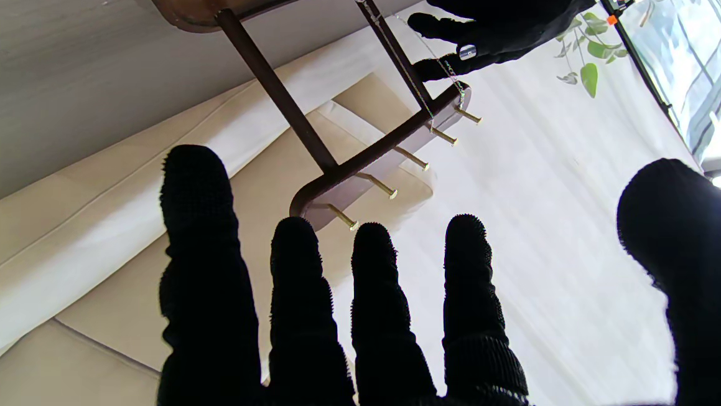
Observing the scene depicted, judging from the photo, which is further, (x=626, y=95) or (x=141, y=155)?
(x=626, y=95)

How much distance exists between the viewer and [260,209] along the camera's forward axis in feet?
1.505

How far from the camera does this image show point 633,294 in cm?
68.7

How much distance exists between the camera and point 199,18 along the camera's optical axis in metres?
0.255

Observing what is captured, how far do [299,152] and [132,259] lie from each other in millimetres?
245

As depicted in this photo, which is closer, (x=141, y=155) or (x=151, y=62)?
(x=151, y=62)

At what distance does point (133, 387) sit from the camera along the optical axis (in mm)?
384

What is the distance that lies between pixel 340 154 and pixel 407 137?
0.710 feet

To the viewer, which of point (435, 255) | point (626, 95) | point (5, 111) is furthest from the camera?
point (626, 95)

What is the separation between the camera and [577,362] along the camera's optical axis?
0.577 meters

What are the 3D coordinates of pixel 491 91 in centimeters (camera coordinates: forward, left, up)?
(67.6, -26.3, 22.4)

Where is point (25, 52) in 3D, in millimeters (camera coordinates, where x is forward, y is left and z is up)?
(201, 199, 89)

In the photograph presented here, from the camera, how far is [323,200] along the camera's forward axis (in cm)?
27.0

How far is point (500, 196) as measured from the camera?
0.604m

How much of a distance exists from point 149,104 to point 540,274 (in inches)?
24.85

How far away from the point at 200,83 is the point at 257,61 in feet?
0.539

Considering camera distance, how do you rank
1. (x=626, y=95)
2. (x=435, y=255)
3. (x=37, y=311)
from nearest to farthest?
(x=37, y=311) → (x=435, y=255) → (x=626, y=95)

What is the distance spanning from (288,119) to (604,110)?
2.923ft

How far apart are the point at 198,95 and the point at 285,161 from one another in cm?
13.4

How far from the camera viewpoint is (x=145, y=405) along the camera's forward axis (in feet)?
1.253

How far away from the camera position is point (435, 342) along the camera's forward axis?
49.1cm

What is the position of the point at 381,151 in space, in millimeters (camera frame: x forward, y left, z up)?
(288, -18, 44)

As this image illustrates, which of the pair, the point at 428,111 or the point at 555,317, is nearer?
the point at 428,111
